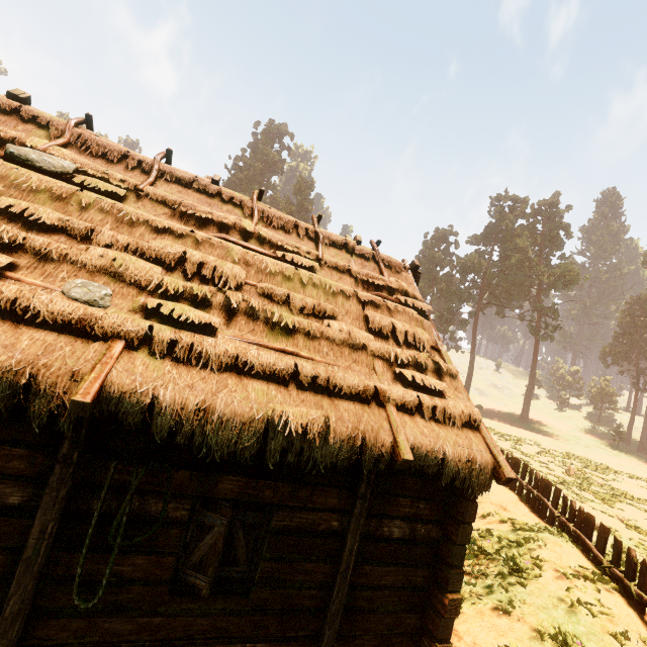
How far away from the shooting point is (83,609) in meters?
3.85

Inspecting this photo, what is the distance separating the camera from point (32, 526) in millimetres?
3633

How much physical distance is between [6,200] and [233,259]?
3332 millimetres

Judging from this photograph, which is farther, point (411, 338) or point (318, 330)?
point (411, 338)

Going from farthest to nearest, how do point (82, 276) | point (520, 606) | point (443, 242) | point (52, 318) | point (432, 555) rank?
1. point (443, 242)
2. point (520, 606)
3. point (432, 555)
4. point (82, 276)
5. point (52, 318)

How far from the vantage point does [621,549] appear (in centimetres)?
700

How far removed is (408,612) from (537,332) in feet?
172

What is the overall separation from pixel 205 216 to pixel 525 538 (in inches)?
443

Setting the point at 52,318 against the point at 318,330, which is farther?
the point at 318,330

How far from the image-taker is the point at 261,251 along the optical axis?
6.98 metres

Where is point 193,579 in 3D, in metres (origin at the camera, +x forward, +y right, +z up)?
(4.25, -1.71, -3.36)

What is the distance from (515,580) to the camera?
7.02 m

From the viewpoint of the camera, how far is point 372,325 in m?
6.75

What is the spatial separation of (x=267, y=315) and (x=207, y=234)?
8.24 feet

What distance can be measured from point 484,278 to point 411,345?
51.9 metres

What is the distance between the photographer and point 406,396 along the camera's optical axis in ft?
18.1

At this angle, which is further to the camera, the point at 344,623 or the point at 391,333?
the point at 391,333

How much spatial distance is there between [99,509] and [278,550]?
95.3 inches

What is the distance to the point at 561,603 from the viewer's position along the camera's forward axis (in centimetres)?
622

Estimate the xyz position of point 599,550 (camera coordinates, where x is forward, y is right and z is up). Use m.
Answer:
(7.62, 6.51, -5.34)

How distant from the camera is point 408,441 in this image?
497 cm

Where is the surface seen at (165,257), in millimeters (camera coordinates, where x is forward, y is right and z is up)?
(5406, -2644, 1107)

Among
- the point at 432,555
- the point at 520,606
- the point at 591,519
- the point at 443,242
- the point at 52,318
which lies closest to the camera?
the point at 52,318
